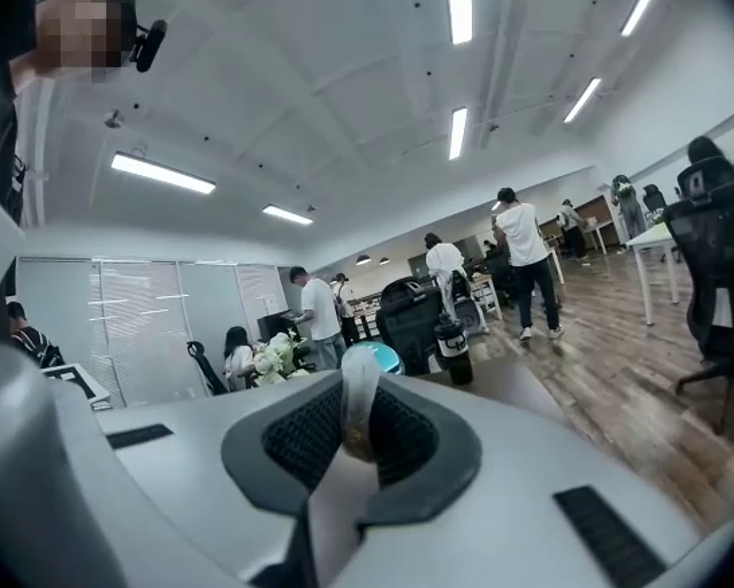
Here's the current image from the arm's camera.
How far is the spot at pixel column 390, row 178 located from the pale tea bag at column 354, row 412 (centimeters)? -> Approximately 502.2 centimeters.
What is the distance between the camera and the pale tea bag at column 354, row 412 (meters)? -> Depth: 0.098 meters.
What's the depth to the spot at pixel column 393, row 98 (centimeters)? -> Maybe 224.5 centimeters.
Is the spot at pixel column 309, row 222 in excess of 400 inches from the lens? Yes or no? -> no
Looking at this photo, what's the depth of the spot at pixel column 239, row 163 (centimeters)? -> It's 262.2 centimeters away.
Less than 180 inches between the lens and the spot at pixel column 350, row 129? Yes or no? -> yes
